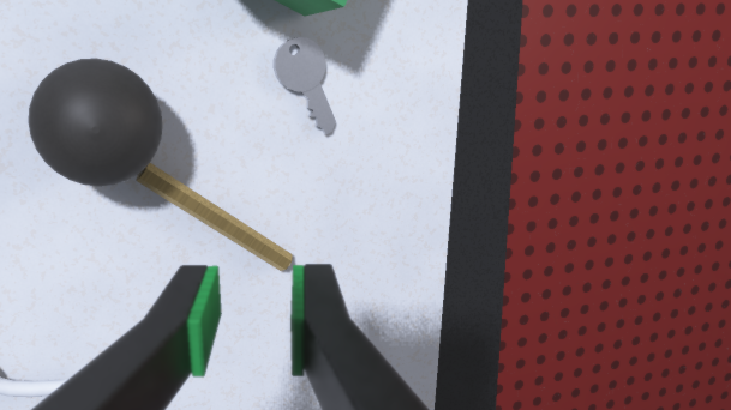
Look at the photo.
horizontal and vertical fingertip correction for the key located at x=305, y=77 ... right: 10 mm, then up: 30 mm
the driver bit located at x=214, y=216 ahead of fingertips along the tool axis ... 97 mm
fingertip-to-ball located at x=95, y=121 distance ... 80 mm
